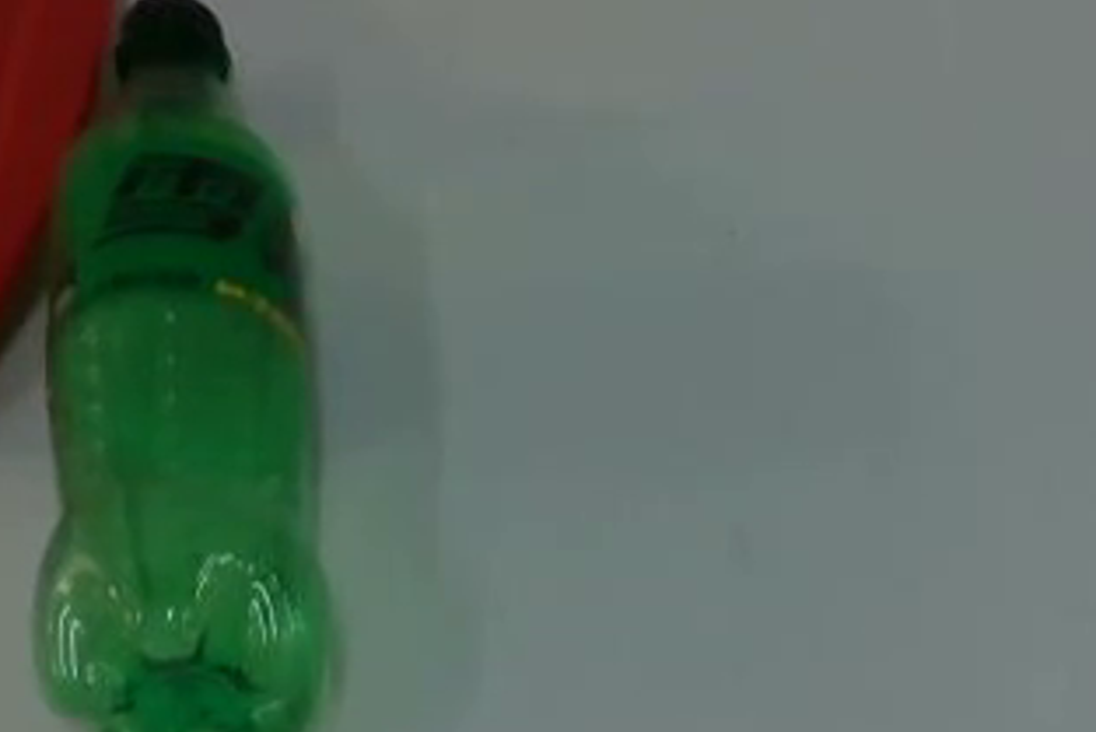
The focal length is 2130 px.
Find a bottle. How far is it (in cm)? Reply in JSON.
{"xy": [180, 593], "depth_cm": 44.7}
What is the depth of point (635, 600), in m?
0.504
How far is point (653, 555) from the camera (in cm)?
51.3
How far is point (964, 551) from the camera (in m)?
0.512
